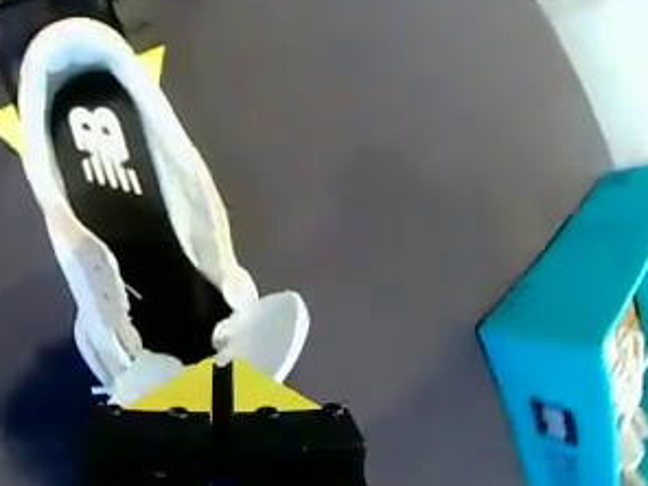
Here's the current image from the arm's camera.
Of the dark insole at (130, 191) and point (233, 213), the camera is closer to the dark insole at (130, 191).
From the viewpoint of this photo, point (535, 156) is 455 mm away.
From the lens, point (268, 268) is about 327 mm away.
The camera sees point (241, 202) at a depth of 319 mm.
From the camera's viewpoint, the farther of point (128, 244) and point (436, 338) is point (436, 338).
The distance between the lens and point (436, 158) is 393 mm.
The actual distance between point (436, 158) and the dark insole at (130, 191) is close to 260 mm.
